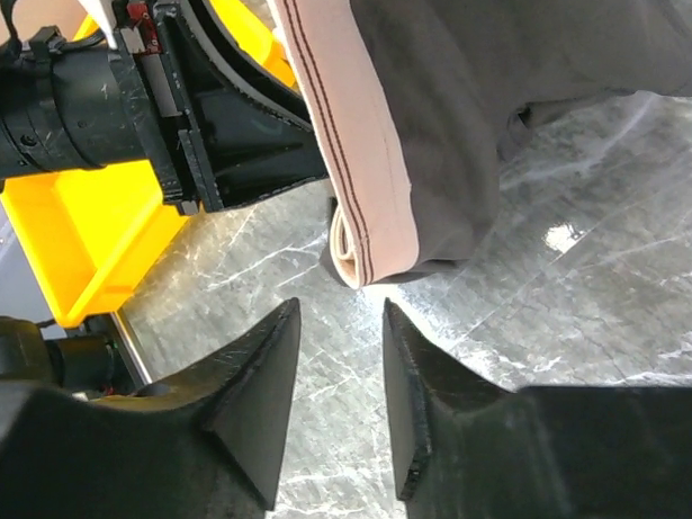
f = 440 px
- pixel (419, 397) depth (from camera): 7.4 centimetres
- depth of pixel (545, 297): 31.1 centimetres
- farther of pixel (329, 370) and pixel (182, 305): pixel (182, 305)
- further back: pixel (524, 470) or pixel (484, 401): pixel (484, 401)
- lens-to-pixel (335, 386) distance: 38.5 centimetres
